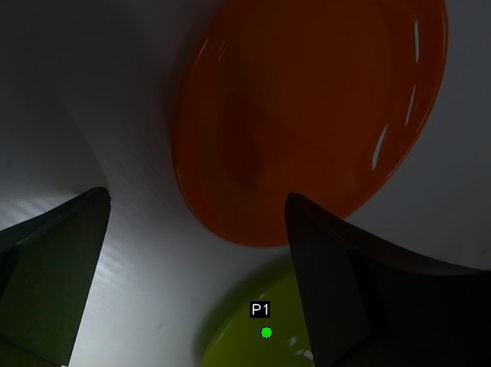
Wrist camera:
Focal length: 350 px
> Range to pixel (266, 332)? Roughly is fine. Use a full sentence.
Relative to the camera, pixel (266, 332) sits at a depth of 26 centimeters.
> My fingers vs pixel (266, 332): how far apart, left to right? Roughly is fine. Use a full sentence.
The sideways correction needed to align the end effector with pixel (266, 332) is 5 centimeters right.
